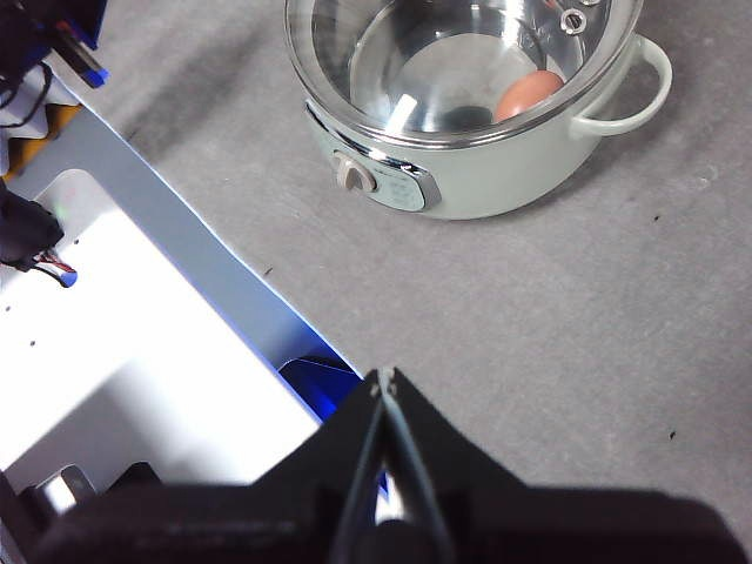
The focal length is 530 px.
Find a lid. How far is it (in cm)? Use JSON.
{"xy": [463, 47], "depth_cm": 46.1}
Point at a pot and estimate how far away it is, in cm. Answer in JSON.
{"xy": [470, 166], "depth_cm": 34.0}
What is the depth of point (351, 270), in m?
0.46
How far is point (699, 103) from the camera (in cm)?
43.9
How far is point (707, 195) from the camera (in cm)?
41.8
